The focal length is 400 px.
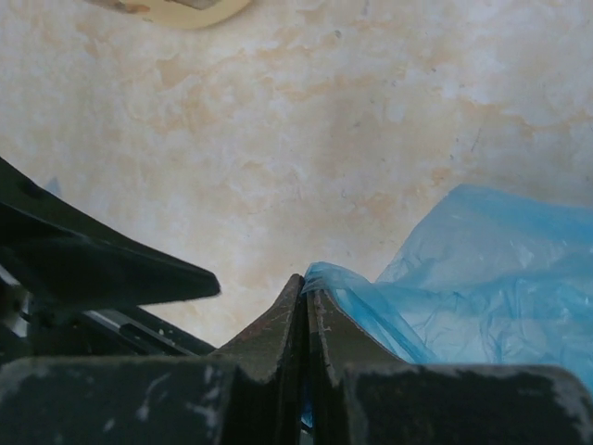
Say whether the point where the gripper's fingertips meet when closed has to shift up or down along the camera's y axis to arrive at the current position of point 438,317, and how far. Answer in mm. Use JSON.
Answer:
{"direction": "down", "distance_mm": 44}

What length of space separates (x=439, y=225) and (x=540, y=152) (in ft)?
0.254

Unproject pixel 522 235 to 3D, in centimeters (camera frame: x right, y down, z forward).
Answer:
(14.3, 0.8, 24.5)

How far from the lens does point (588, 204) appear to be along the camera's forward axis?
0.233 meters

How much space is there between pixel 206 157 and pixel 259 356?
313mm

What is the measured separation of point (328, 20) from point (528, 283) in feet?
0.760

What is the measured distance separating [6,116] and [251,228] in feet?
1.238

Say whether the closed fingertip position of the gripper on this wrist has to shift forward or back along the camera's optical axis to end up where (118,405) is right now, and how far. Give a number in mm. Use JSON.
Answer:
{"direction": "back", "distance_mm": 117}

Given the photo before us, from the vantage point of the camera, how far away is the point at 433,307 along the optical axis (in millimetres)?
270

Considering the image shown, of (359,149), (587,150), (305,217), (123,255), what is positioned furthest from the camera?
(305,217)

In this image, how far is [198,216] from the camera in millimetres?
380

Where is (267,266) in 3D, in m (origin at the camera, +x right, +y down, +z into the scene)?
(-0.025, 0.038, 0.350)

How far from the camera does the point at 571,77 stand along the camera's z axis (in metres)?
0.231

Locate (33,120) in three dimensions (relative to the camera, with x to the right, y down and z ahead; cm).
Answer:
(-30.6, -11.9, 48.2)

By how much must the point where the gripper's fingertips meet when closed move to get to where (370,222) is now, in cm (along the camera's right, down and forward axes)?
(5.2, -2.1, 15.2)

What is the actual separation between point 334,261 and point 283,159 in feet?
0.304

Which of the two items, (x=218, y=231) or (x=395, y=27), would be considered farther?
(x=218, y=231)

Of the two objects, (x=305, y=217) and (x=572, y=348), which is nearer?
(x=572, y=348)

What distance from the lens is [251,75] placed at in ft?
1.102

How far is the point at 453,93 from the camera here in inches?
10.36

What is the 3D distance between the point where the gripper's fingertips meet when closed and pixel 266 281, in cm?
20.8

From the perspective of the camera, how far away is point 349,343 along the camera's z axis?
0.083 m

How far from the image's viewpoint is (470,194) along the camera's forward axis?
0.864 ft

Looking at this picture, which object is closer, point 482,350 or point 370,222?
point 482,350

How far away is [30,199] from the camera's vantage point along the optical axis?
0.149 m

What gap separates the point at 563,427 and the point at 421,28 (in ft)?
0.949

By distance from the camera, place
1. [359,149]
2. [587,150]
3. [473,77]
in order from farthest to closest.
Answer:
[359,149] > [473,77] > [587,150]
